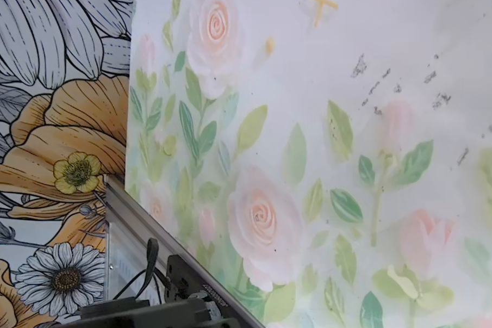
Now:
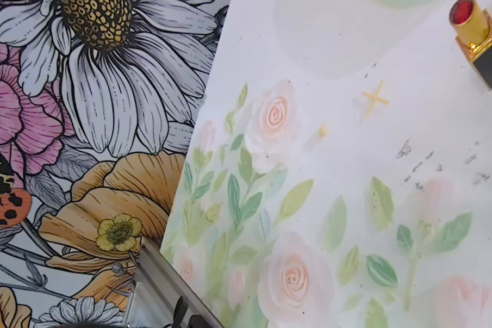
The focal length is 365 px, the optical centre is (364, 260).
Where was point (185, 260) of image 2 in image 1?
[151, 198]
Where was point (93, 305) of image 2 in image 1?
[70, 250]
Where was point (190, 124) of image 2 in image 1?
[126, 38]
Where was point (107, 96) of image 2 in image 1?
[19, 14]
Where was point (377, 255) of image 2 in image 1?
[340, 189]
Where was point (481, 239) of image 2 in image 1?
[442, 170]
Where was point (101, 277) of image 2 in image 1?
[72, 222]
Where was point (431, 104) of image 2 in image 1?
[385, 8]
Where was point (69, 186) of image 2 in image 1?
[7, 129]
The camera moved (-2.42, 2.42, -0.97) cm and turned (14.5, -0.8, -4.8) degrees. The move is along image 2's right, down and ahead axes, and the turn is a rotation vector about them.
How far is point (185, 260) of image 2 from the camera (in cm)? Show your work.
In image 1: (151, 198)
Lens distortion: small
Corrected for the turn = (151, 198) rotated by (-14.5, 0.8, 4.8) degrees = (163, 274)
Shift in x = 163 - 185 = -22 px
Pixels from centre = 163 - 364 = -201 px
Depth = (focal length × move right - pixels from centre × move ahead) / shift = (365 × (-2.42) - (-201) × (-0.97)) / (-22) = (-883.3 - 194.97) / (-22) = -1078.27 / (-22) = 49.0 cm
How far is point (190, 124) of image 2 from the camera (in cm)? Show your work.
In image 1: (126, 38)
Lens distortion: small, but non-square pixels can throw off triangulation
Estimated depth ≈ 56.5 cm
